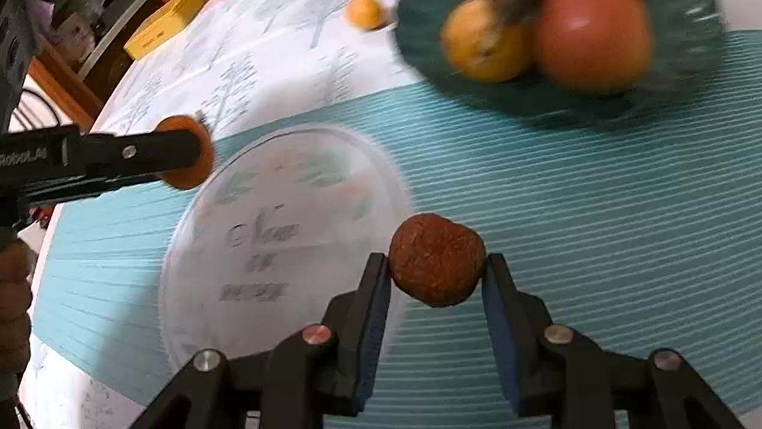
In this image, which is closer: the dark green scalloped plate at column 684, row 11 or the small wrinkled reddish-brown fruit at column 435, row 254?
The small wrinkled reddish-brown fruit
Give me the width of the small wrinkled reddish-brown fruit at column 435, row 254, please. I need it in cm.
Roughly 3.0 cm
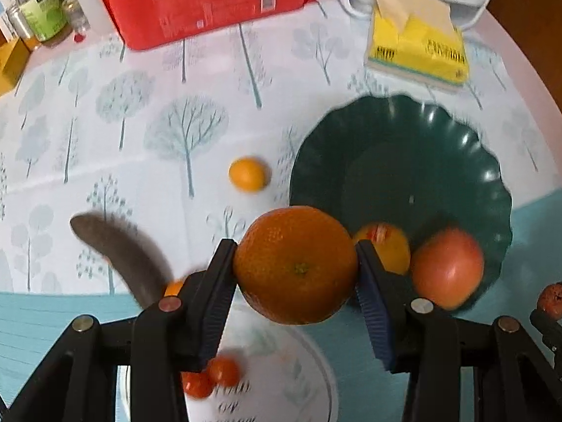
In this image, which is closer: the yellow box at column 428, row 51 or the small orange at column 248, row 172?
The small orange
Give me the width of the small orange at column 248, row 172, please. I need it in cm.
Roughly 3.5 cm
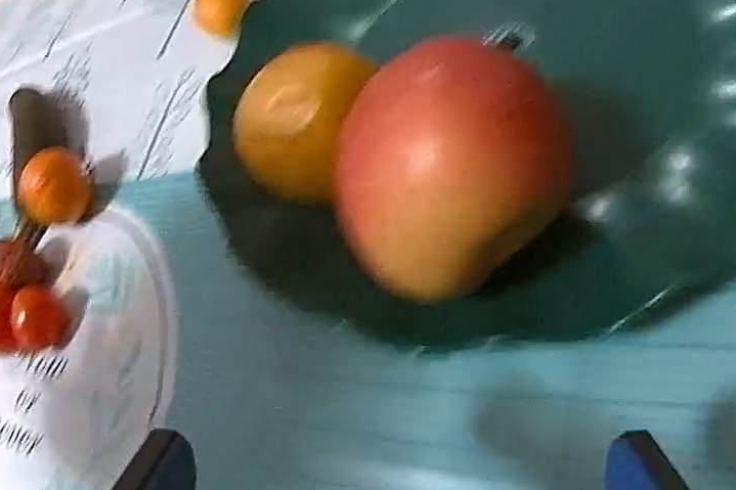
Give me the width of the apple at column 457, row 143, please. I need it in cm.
Roughly 6.4 cm
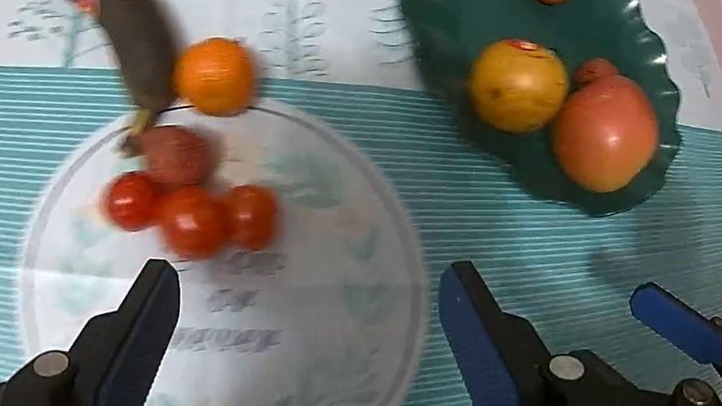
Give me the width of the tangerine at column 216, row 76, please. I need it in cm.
Roughly 3.9 cm
